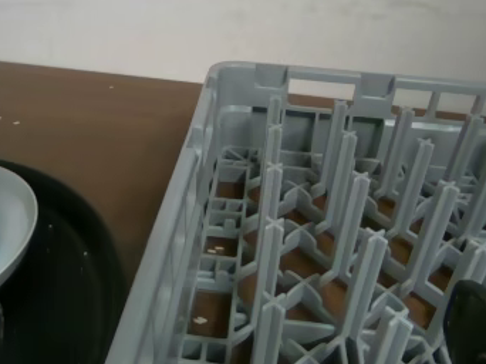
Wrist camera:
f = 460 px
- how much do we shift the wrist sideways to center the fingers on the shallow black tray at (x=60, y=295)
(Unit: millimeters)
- Centering the tool tip on the shallow black tray at (x=60, y=295) calls for a sideways translation of 105 millimeters to the left.
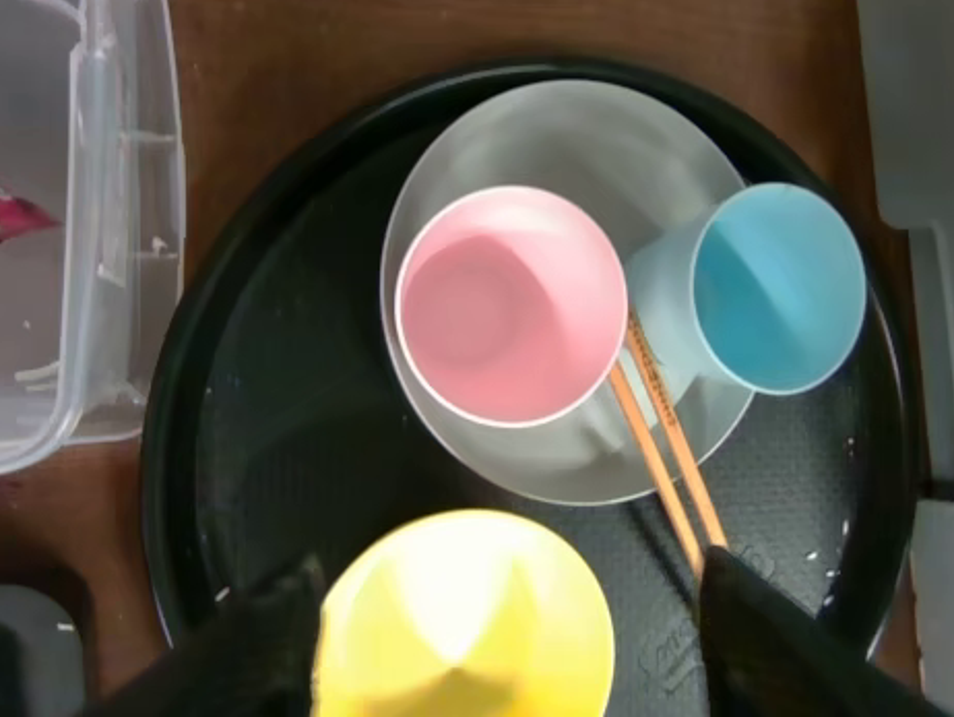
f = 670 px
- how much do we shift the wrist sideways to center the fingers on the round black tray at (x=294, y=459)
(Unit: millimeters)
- Centering the tool tip on the round black tray at (x=294, y=459) calls for a sideways translation of 91 millimeters to the left.
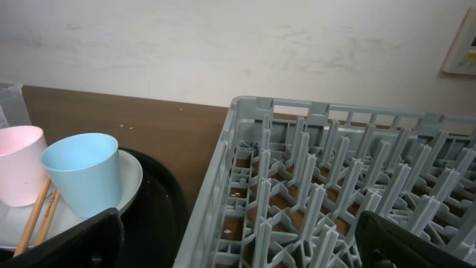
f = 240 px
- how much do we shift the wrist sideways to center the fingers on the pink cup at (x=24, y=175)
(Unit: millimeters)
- Centering the tool tip on the pink cup at (x=24, y=175) calls for a sideways translation of 251 millimeters to the left.
